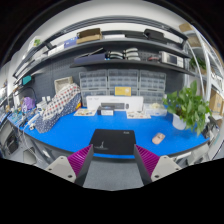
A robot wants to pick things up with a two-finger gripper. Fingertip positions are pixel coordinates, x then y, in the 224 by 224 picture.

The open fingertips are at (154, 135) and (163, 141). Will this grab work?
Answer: Yes

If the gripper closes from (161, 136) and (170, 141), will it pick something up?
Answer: No

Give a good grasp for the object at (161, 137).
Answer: [[154, 135], [163, 141]]

